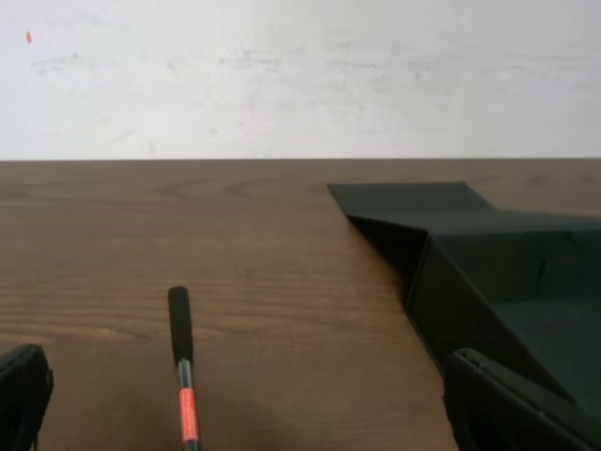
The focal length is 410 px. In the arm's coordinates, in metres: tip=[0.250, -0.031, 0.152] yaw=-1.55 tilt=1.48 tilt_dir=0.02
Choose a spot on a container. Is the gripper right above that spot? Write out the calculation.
Container: pixel (521, 268)
Spot straight below the gripper: below the picture
Gap right in the picture ≈ 0.234 m
Gap up in the picture ≈ 0.210 m
Picture right, in the arm's axes = (cos(yaw), sin(yaw)) = (cos(-1.55), sin(-1.55)) = (0.021, -1.000)
Picture up, in the arm's axes = (-sin(yaw), cos(yaw)) = (1.000, 0.021)
Move = gap right * picture right + gap up * picture up = 0.234 * (0.021, -1.000) + 0.210 * (1.000, 0.021) = (0.215, -0.230) m
New position = tip + move = (0.250, -0.031) + (0.215, -0.230) = (0.465, -0.261) m
Distance to move = sqrt(0.215^2 + (-0.230)^2) = 0.315 m
Lined up (within 0.02 m)? 0.315 >= 0.02, so no
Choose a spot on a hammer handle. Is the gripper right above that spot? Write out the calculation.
Hammer handle: pixel (180, 351)
Spot straight below the gripper: below the picture
Gap right in the picture ≈ -0.044 m
Gap up in the picture ≈ 0.143 m
Picture right, in the arm's axes = (cos(yaw), sin(yaw)) = (cos(-1.55), sin(-1.55)) = (0.021, -1.000)
Picture up, in the arm's axes = (-sin(yaw), cos(yaw)) = (1.000, 0.021)
Move = gap right * picture right + gap up * picture up = -0.044 * (0.021, -1.000) + 0.143 * (1.000, 0.021) = (0.142, 0.047) m
New position = tip + move = (0.250, -0.031) + (0.142, 0.047) = (0.392, 0.016) m
Distance to move = sqrt(0.142^2 + 0.047^2) = 0.150 m
Lined up (within 0.02 m)? 0.150 >= 0.02, so no
